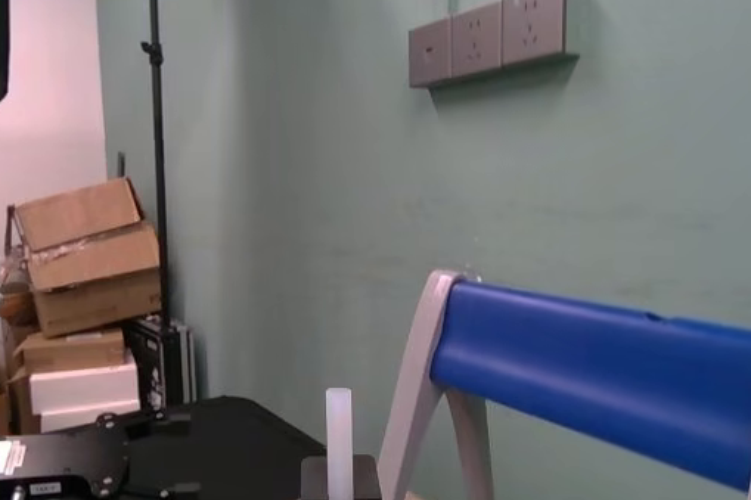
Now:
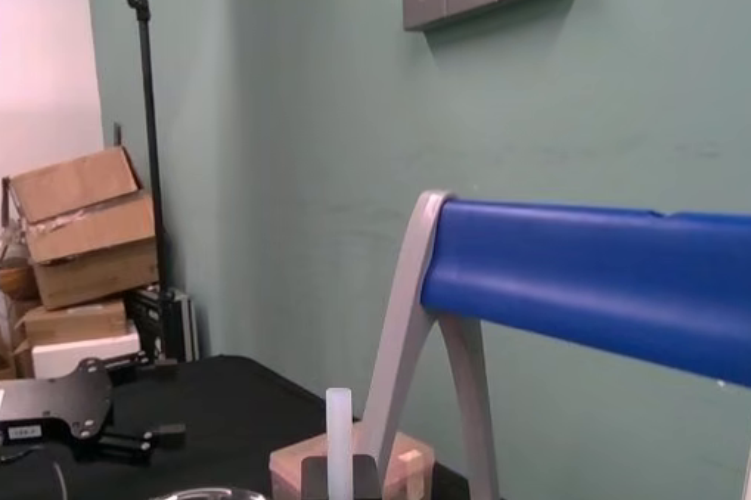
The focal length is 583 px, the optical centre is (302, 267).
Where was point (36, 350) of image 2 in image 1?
[33, 378]
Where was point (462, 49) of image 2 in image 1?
[465, 108]
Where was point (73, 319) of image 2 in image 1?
[71, 347]
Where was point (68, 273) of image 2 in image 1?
[68, 301]
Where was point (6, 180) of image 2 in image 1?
[11, 208]
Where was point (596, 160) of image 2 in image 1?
[593, 222]
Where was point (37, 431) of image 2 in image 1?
[57, 487]
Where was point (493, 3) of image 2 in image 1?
[496, 68]
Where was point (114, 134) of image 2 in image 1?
[117, 163]
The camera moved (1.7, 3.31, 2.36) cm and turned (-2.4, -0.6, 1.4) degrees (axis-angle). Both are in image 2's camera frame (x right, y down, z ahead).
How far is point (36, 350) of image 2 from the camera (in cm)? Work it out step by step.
Same point in image 1: (33, 378)
Lens distortion: small
Without the rotation = (33, 378) rotated by (2.4, 0.6, -1.4) degrees = (45, 359)
Parallax in x = 45 - 36 = 9 px, too small to triangulate
Depth by eye ≈ 171.6 cm
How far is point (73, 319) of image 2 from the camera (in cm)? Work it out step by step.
Same point in image 1: (71, 347)
Lens distortion: small
Without the rotation = (71, 347) rotated by (2.4, 0.6, -1.4) degrees = (81, 327)
Parallax in x = 81 - 73 = 8 px, too small to triangulate
Depth by eye ≈ 175.3 cm
